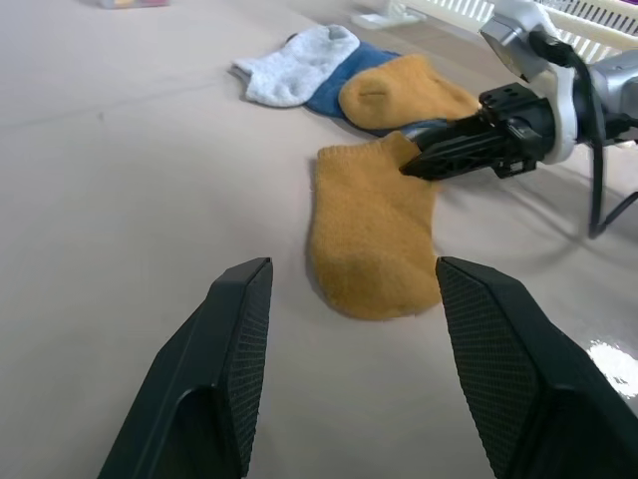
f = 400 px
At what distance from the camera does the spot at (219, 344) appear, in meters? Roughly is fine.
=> approximately 0.07 m
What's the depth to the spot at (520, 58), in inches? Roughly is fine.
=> approximately 9 in
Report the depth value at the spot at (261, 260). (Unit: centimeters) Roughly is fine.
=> approximately 11 cm
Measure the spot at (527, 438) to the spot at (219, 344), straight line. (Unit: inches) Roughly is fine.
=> approximately 2 in
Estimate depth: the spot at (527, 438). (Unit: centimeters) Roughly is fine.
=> approximately 6 cm
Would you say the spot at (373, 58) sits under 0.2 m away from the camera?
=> no
